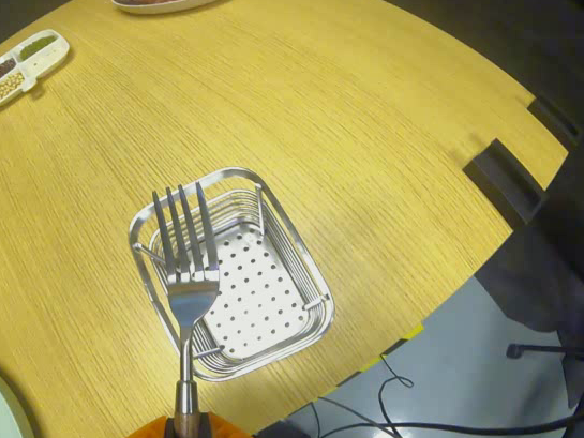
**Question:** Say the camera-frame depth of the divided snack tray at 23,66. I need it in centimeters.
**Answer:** 35.7 centimetres

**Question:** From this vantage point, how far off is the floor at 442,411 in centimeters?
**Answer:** 77.7 centimetres

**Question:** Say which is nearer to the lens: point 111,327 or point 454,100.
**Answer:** Point 111,327

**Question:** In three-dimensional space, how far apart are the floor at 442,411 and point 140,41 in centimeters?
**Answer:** 111.6 centimetres

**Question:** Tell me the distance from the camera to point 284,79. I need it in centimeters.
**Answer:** 31.2 centimetres

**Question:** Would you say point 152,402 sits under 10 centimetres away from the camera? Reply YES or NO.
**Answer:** NO

